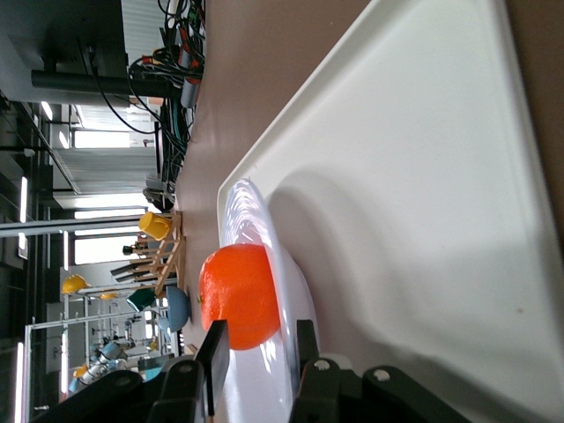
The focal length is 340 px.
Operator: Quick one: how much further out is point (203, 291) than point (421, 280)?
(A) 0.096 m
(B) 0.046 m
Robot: (A)
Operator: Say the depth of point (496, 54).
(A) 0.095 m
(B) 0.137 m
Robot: (A)
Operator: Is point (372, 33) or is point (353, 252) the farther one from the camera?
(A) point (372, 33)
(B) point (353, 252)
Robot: (B)
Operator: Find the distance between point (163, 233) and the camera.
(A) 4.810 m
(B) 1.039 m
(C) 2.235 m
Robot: (B)
